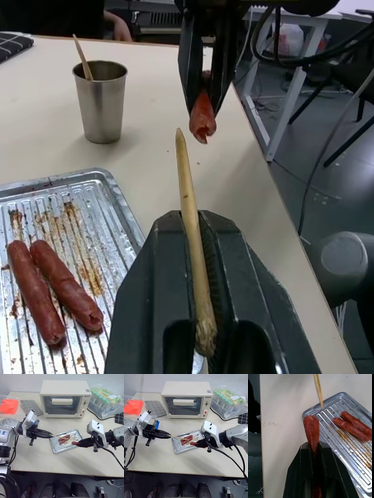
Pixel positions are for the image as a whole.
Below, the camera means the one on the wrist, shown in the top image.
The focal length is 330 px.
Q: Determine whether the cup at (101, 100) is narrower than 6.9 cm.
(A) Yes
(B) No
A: A
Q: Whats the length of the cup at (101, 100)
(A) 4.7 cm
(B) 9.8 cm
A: B
